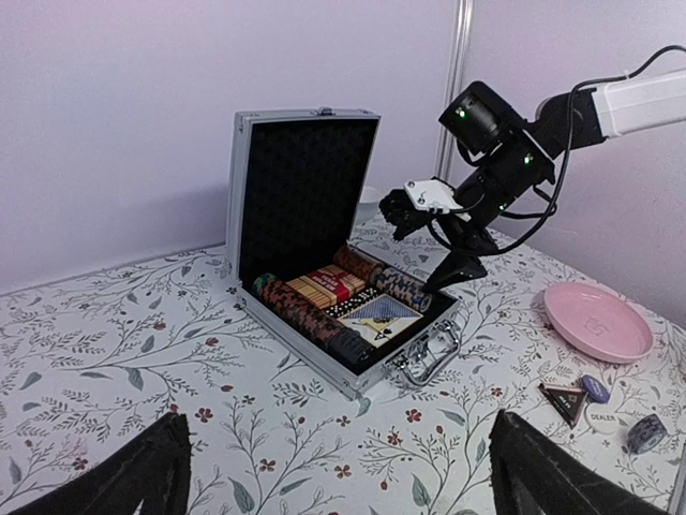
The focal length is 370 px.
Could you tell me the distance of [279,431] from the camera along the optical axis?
295 millimetres

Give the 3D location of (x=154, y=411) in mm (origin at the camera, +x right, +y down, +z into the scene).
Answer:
(-173, 149, 291)

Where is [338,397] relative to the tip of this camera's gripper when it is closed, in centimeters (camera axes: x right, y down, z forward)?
(-0.2, 9.0, 24.6)

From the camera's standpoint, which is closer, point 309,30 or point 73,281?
point 73,281

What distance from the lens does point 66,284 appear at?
0.443m

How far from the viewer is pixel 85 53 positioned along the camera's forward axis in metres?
0.374

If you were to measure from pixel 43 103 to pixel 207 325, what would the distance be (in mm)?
394

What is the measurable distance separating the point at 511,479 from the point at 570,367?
0.405 m

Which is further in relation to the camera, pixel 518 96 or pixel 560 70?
pixel 518 96

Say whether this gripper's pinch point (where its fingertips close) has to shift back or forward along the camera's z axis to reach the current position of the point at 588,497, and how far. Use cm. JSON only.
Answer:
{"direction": "back", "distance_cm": 4.5}

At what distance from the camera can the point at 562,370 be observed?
1.258ft

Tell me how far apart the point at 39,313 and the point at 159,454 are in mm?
471

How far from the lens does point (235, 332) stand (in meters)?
0.411

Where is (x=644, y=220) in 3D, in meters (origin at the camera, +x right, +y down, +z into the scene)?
(0.610, -0.064, 0.553)

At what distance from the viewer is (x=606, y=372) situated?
1.232ft

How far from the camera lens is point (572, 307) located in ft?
1.641

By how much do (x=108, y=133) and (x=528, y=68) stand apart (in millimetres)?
840

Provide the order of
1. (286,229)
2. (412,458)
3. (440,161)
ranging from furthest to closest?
1. (440,161)
2. (286,229)
3. (412,458)

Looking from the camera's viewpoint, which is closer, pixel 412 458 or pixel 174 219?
pixel 412 458

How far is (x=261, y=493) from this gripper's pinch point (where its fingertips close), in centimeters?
20.7

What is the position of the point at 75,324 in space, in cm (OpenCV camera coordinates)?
(-33.4, 9.1, 37.4)

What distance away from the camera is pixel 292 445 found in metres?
0.284

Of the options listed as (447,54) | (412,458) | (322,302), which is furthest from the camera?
(447,54)

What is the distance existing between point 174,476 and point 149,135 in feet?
1.747

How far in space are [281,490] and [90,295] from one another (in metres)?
0.379

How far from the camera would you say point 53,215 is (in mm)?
436

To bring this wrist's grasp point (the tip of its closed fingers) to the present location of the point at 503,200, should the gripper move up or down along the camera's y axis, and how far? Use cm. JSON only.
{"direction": "up", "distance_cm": 10.9}
